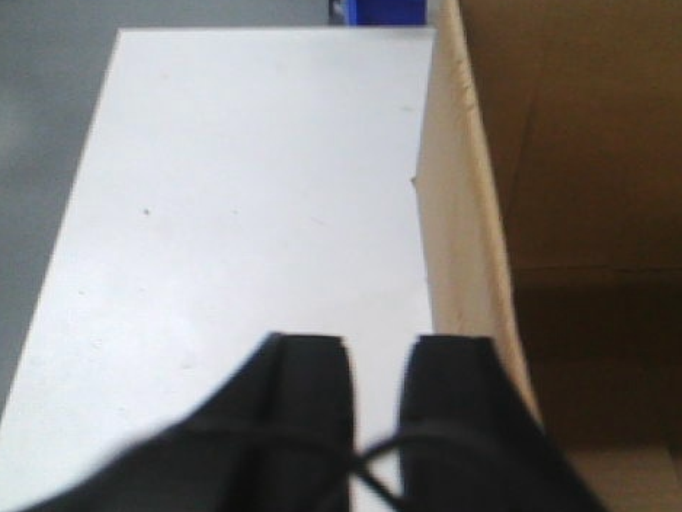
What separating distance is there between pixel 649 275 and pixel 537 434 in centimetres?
46.5

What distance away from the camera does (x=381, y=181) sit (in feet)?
2.024

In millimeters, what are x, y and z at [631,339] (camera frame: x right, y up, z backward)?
(198, -57, -485)

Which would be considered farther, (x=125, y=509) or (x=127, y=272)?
(x=127, y=272)

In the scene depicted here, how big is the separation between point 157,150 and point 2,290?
0.974m

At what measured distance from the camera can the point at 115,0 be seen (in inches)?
81.58

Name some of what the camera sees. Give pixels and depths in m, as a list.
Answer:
- white table [237,205]: 0.601 m
- box [643,280]: 0.507 m

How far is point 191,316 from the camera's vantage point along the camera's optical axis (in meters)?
0.537

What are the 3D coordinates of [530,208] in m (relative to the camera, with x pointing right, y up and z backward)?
(0.122, 0.031, -0.457)

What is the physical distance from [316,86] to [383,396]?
0.333 m

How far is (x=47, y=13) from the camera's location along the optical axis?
1969mm

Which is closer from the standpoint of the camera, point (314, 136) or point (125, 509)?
point (125, 509)

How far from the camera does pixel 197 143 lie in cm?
64.3

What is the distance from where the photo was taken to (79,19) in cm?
198.7

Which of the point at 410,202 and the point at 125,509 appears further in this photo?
the point at 410,202

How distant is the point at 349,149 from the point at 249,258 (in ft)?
0.476

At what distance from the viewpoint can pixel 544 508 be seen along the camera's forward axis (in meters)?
0.073

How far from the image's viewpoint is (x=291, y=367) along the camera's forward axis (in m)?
0.103
